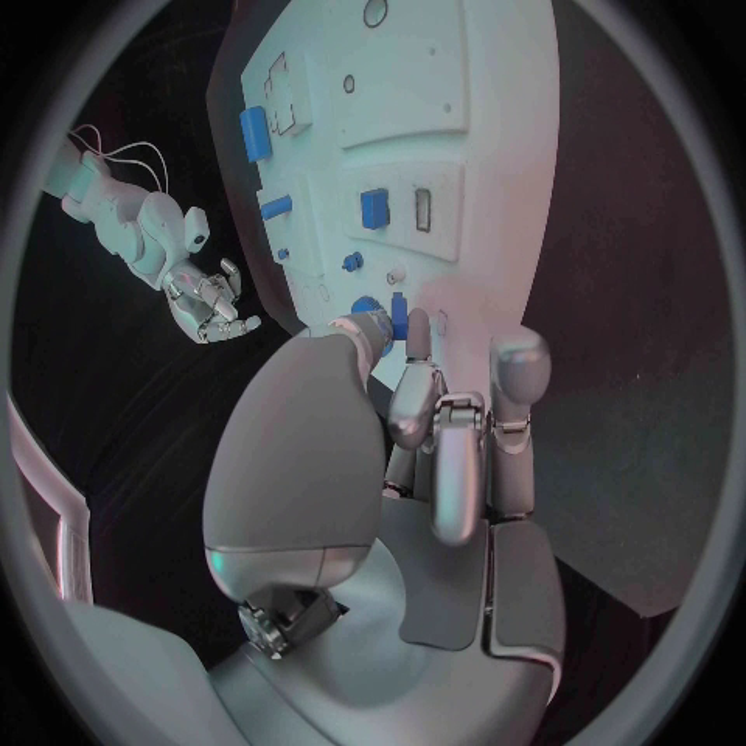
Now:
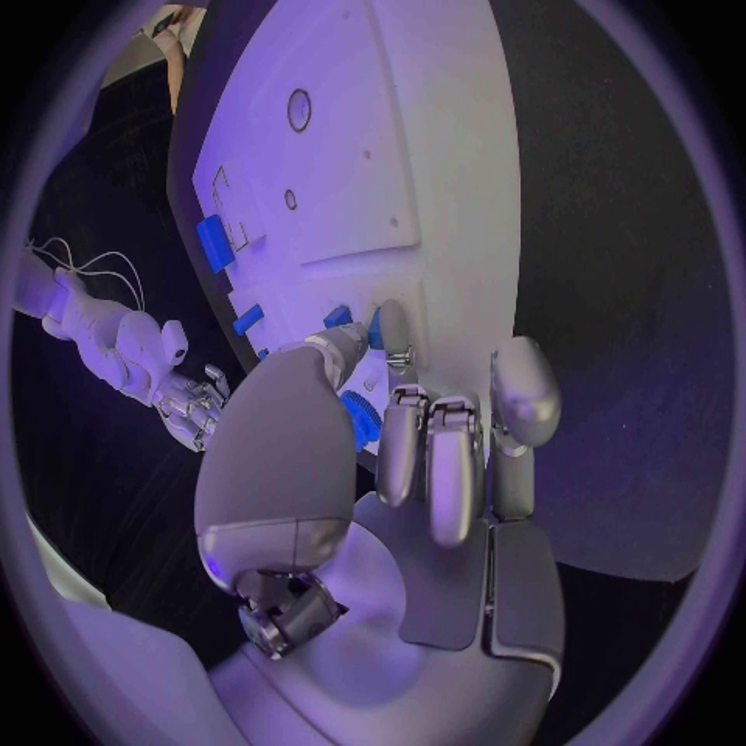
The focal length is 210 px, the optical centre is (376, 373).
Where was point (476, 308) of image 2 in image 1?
[513, 204]
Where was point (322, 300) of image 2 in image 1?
[359, 187]
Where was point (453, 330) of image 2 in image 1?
[487, 224]
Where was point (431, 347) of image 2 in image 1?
[462, 242]
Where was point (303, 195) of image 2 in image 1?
[363, 79]
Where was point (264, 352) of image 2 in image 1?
[284, 252]
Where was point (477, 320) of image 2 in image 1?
[513, 217]
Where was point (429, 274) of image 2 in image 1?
[473, 164]
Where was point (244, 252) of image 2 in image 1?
[286, 139]
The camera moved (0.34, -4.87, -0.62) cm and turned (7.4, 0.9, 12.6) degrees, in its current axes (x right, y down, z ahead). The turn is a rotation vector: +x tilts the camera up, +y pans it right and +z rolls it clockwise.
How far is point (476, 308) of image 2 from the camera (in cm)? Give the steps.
In image 1: (513, 204)
Lens distortion: too large to triangulate
Estimated depth ~ 10.2 cm
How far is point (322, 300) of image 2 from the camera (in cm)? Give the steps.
In image 1: (359, 187)
Lens distortion: too large to triangulate
Estimated depth ~ 16.2 cm
